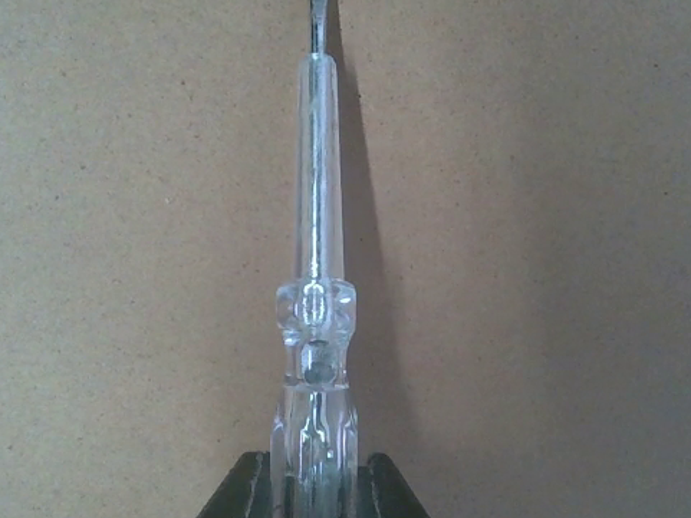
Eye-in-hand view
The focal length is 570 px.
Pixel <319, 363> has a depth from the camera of 8.4 centimetres.
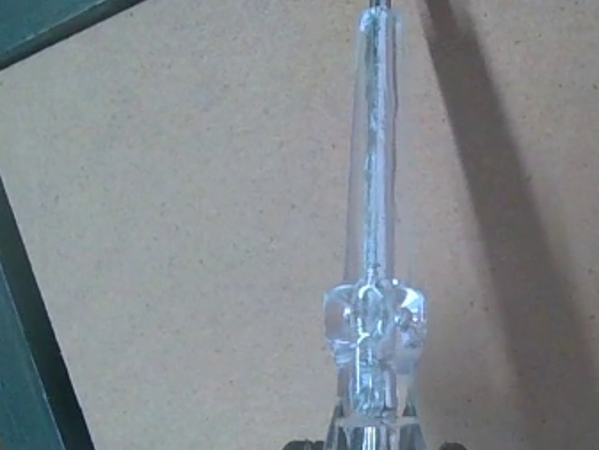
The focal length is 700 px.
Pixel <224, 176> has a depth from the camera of 14.4 centimetres.
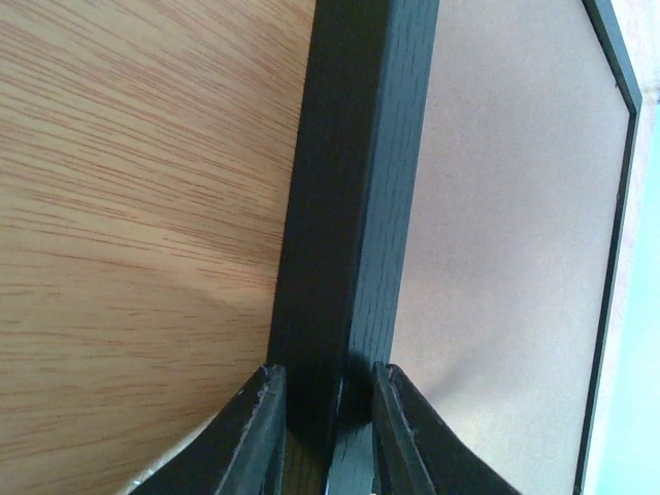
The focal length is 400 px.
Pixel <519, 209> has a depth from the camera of 18.0 centimetres.
